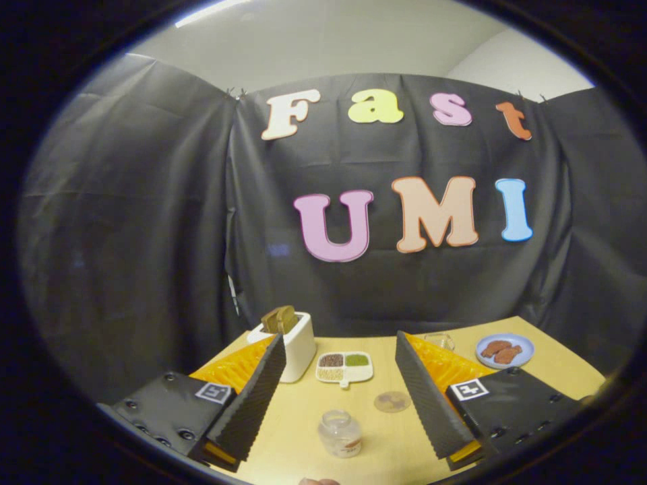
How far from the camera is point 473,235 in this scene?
2.353 ft

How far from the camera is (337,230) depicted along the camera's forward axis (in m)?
0.807

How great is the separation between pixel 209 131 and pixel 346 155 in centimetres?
58.7

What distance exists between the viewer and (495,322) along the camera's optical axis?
0.595 metres

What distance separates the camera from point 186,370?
0.542m

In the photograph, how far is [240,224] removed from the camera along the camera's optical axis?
2.766ft

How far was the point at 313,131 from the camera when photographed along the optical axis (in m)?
0.809

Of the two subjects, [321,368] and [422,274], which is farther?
[422,274]

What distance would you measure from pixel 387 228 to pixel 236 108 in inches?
38.21

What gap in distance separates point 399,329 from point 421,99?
1.171m

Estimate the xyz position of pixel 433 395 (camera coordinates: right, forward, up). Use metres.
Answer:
(0.044, 0.063, -0.075)

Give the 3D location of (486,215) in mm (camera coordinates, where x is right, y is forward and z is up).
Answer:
(646, 709, 132)

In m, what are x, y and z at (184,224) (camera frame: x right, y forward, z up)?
(-0.477, 0.646, 0.074)

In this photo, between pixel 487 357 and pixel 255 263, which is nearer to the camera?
pixel 487 357

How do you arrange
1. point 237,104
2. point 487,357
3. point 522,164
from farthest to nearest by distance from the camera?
point 237,104, point 522,164, point 487,357

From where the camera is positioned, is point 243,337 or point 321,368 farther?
point 243,337

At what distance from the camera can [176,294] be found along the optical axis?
1.959ft

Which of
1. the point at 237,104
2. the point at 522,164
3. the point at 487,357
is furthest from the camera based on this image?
the point at 237,104

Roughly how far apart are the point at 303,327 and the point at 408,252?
0.479 meters

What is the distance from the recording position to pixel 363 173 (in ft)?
2.565

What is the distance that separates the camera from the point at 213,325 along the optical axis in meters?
0.720

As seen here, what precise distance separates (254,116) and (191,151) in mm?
378

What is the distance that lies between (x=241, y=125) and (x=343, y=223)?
0.709 metres
